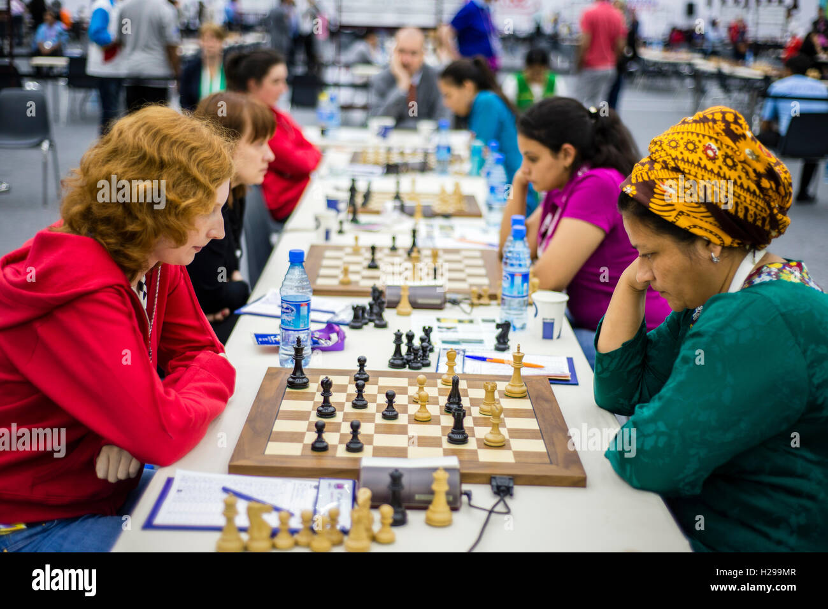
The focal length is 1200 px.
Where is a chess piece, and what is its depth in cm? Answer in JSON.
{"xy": [516, 377], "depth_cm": 211.1}
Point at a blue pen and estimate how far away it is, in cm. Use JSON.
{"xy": [253, 499], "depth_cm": 176.1}
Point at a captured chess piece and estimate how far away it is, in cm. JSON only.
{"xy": [230, 529], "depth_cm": 166.4}
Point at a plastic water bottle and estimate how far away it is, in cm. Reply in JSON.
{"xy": [295, 310], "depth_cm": 222.0}
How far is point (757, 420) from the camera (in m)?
1.743
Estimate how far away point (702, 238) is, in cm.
183.8
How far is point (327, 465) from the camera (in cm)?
183.0
